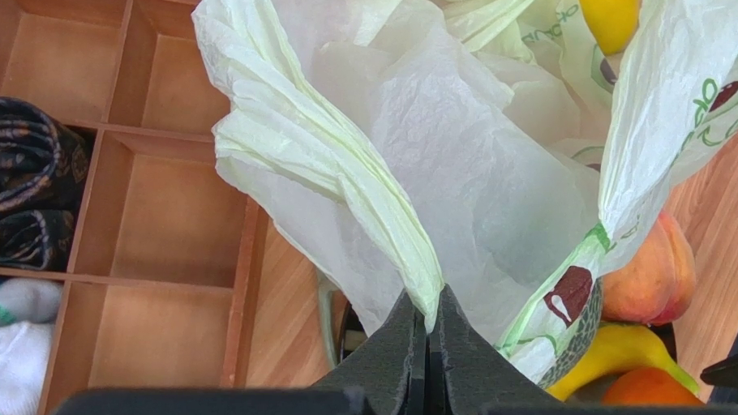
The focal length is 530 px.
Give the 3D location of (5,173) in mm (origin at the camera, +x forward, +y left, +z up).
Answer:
(303, 192, 18)

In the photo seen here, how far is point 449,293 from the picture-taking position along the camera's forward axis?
0.438ft

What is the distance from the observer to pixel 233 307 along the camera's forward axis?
0.966 feet

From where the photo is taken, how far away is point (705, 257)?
0.369 meters

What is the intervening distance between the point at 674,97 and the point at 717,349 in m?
0.291

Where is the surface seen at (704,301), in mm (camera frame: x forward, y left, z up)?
(362, -250, -70)

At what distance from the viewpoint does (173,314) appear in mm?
335

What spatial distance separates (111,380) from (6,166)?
0.132m

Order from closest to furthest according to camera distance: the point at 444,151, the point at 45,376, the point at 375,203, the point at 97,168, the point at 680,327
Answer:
1. the point at 375,203
2. the point at 444,151
3. the point at 45,376
4. the point at 97,168
5. the point at 680,327

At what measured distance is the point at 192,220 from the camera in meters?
0.347

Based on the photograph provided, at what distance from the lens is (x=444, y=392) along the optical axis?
0.253ft

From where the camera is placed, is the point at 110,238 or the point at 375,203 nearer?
the point at 375,203

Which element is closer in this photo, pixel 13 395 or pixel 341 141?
pixel 341 141

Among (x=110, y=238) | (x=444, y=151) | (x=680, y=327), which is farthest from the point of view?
(x=680, y=327)

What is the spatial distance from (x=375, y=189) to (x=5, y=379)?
10.13 inches

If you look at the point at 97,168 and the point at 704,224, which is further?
the point at 704,224

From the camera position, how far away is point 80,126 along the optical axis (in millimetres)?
308

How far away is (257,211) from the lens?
0.315 m

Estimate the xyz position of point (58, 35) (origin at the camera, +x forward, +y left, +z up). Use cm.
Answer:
(36.6, 19.8, 11.0)

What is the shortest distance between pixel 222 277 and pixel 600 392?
0.798 feet

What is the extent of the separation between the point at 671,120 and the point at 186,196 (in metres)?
0.285

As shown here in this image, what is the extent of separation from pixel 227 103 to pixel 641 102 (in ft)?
0.904

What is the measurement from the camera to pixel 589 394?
30.0 centimetres
